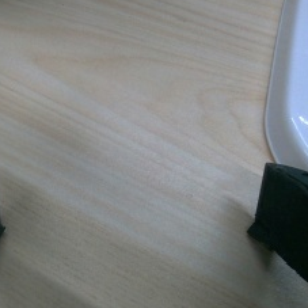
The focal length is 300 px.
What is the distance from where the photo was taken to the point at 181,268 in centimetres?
9.5

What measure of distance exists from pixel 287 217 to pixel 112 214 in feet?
0.168

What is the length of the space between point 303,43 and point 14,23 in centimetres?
13.2

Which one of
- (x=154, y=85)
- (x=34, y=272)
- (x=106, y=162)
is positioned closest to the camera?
(x=34, y=272)

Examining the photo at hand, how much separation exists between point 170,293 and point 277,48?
120 mm

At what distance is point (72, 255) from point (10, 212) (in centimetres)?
2.6

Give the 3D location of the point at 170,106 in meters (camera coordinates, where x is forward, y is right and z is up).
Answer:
(0.126, 0.006, 0.020)

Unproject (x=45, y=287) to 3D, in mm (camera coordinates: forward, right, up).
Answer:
(85, -33, -41)

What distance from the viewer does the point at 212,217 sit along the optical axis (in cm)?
10.5

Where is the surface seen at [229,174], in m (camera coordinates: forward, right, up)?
(0.114, 0.027, -0.007)

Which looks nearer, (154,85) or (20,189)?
(20,189)

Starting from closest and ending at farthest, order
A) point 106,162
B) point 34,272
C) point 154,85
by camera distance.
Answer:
point 34,272, point 106,162, point 154,85

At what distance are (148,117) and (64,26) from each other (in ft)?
0.218

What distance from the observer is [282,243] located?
86mm

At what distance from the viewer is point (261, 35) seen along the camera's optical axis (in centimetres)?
15.4

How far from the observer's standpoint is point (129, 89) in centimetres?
12.7

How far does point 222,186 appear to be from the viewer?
0.112 m

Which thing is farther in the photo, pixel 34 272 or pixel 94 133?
pixel 94 133

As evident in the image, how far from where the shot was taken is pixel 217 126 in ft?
0.408

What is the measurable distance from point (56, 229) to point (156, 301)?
38mm

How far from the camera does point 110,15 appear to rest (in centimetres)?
14.8

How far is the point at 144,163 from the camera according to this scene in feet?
0.364
